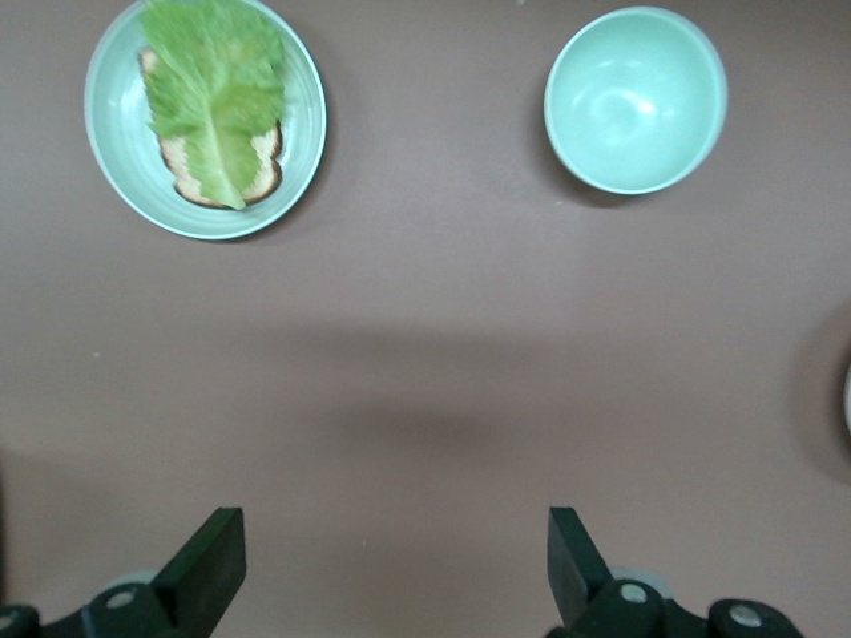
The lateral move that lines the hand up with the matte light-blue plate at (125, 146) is 252 millimetres left.
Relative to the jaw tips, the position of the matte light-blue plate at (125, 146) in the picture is higher.
